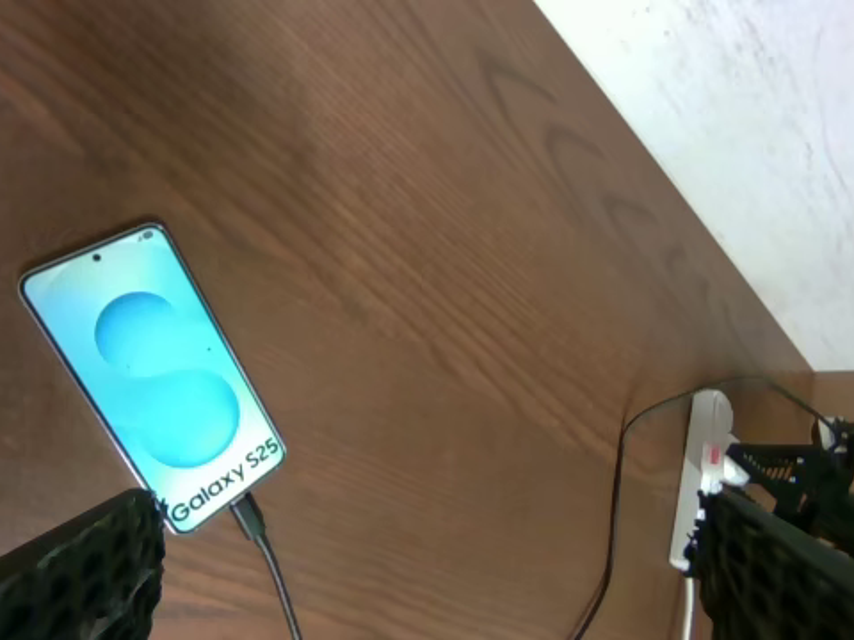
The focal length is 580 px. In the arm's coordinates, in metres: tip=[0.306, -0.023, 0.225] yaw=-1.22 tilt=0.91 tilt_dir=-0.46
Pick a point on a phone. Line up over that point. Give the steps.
Phone: at (114, 301)
Spot straight below the gripper: (81, 434)
Gap right in the image ≈ 0.008 m
Gap up in the image ≈ 0.062 m
Image right, in the arm's axes = (cos(yaw), sin(yaw)) = (cos(-1.22), sin(-1.22)) = (0.344, -0.939)
Image up, in the arm's axes = (-sin(yaw), cos(yaw)) = (0.939, 0.344)
Move = gap right × image right + gap up × image up = 0.008 × (0.344, -0.939) + 0.062 × (0.939, 0.344) = (0.061, 0.014) m
Target = tip + move = (0.306, -0.023) + (0.061, 0.014) = (0.367, -0.009) m
Length of the move = √(0.061² + 0.014²) = 0.063 m
Already lined up (within 0.02 m)? 0.063 ≥ 0.02, so no
